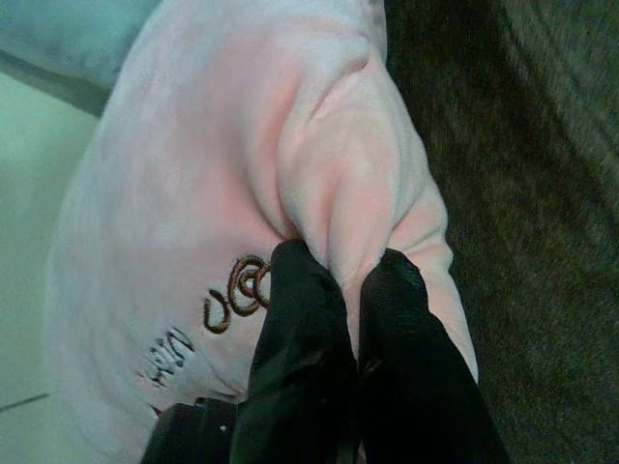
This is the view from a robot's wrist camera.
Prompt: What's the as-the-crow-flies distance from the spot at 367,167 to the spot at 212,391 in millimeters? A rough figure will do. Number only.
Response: 100

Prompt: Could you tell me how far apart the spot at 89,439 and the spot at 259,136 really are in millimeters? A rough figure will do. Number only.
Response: 237

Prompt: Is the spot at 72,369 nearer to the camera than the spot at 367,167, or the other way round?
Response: spot at 367,167

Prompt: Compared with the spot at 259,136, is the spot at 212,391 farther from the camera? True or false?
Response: true

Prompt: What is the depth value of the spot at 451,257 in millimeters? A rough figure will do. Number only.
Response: 119

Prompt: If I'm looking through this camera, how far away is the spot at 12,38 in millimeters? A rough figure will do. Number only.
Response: 383

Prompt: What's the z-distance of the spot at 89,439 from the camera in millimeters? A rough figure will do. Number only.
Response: 239

